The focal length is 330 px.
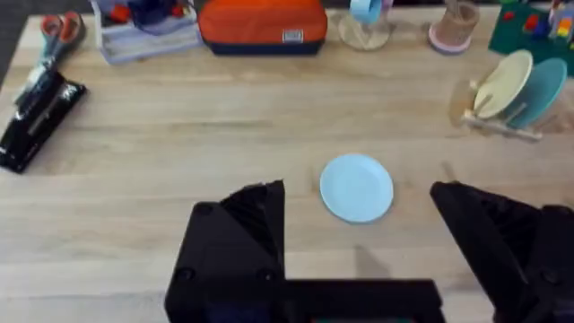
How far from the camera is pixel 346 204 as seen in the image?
504 mm

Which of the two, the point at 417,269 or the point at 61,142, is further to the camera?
the point at 61,142

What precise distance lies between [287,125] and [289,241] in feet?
0.659

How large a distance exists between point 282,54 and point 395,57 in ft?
0.722

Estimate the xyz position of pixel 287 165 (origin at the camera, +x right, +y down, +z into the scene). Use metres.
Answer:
(0.005, 0.001, 0.536)

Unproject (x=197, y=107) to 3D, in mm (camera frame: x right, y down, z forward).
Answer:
(-155, -103, 582)

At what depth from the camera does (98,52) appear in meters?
0.635

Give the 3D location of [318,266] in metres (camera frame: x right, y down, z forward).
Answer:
(0.050, 0.146, 0.472)

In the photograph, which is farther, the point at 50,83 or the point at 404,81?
the point at 404,81

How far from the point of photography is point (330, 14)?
67.8 centimetres

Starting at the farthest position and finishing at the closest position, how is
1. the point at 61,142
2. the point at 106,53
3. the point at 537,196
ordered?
the point at 106,53 > the point at 61,142 > the point at 537,196

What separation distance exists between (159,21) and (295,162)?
372mm

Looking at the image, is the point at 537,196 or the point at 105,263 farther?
the point at 537,196

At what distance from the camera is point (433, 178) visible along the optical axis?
0.528 metres

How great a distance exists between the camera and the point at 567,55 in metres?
0.631

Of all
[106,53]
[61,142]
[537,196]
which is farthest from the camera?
[106,53]

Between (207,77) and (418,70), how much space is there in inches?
15.65

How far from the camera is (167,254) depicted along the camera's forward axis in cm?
47.8

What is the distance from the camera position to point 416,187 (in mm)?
521

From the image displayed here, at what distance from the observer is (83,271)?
1.534ft

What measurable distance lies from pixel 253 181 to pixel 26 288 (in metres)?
0.351

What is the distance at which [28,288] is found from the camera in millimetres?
459

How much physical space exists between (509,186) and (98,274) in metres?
0.641
